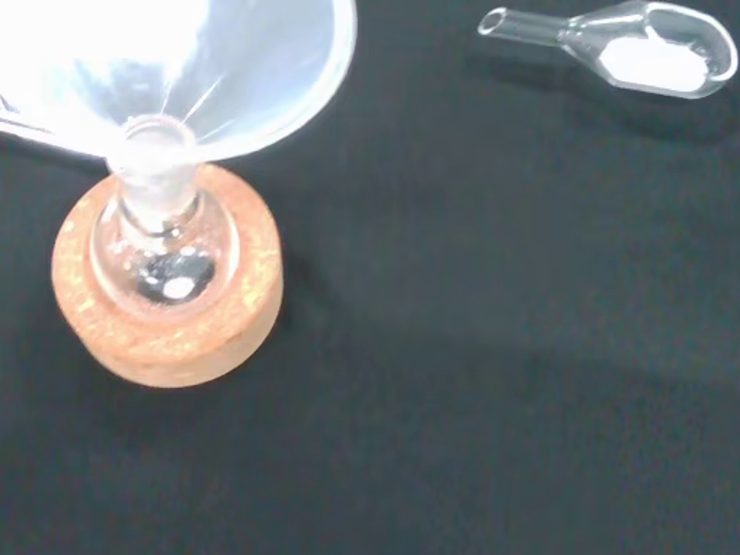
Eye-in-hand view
Operator: Need depth of the point at <54, 347> from the camera.
A. 0.199 m
B. 0.325 m
C. 0.122 m
D. 0.530 m
Robot: B.
Operator: depth of the point at <707, 54>
A. 0.195 m
B. 0.383 m
Robot: B.
Operator: Any idea how far the point at <54, 347> is from the point at <480, 279>?
A. 0.440 m
B. 0.162 m
C. 0.267 m
Robot: B.
Operator: How far away does the point at <480, 279> sit from the point where this was shot?
A. 0.218 m
B. 0.346 m
C. 0.866 m
D. 0.547 m
Robot: B.
Operator: Is the point at <691, 179> at less than 0.78 m from the camera?
A. Yes
B. No
Robot: A.
Operator: Report the depth value at the point at <6, 180>.
A. 0.568 m
B. 0.218 m
C. 0.352 m
Robot: C.
